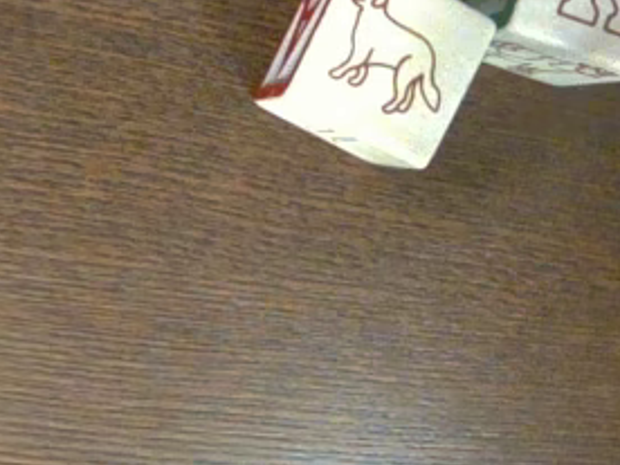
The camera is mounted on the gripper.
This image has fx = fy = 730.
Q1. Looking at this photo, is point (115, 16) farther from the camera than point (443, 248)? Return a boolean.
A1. False

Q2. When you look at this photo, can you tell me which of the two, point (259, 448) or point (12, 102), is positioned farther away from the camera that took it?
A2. Point (259, 448).

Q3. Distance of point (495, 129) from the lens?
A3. About 17.5 cm.

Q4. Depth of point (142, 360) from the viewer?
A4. About 16.0 cm.

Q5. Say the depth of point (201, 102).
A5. About 15.6 cm.

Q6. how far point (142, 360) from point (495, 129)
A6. About 9.6 cm.

